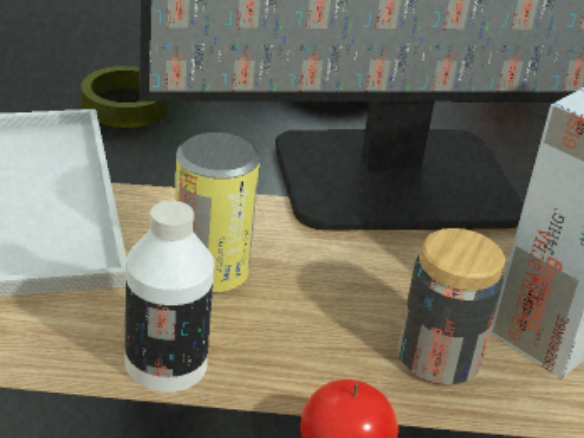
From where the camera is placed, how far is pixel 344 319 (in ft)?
2.724

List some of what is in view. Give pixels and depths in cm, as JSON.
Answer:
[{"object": "bottle", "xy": [168, 302], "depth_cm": 69.2}]

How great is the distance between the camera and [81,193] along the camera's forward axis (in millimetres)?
933

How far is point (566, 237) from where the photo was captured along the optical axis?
0.749 m

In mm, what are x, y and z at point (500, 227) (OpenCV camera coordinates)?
(190, 7, 957)

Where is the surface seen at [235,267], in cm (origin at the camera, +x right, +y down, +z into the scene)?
(-4.6, 4.0, 82.7)

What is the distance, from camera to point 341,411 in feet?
2.188

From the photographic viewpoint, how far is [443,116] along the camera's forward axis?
1132mm

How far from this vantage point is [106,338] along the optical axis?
78.0 centimetres

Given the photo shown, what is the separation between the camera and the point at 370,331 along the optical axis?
0.822 meters

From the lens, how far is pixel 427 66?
937 mm
